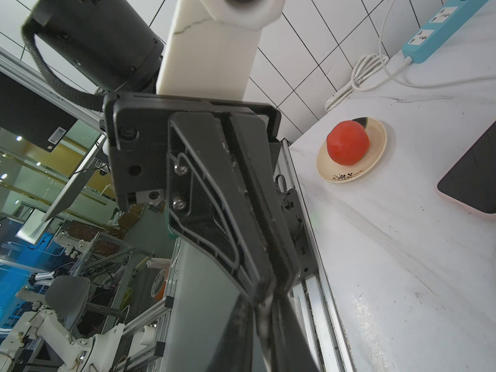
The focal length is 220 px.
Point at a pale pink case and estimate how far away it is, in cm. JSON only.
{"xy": [492, 217], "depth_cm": 25.5}
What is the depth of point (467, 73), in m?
0.369
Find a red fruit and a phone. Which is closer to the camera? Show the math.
Red fruit: at (348, 139), depth ≈ 41.0 cm
Phone: at (488, 173), depth ≈ 27.2 cm
Comparison: 27.2 < 41.0
Closer to the camera: phone
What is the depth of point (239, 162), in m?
0.100
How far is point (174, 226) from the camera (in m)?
0.118
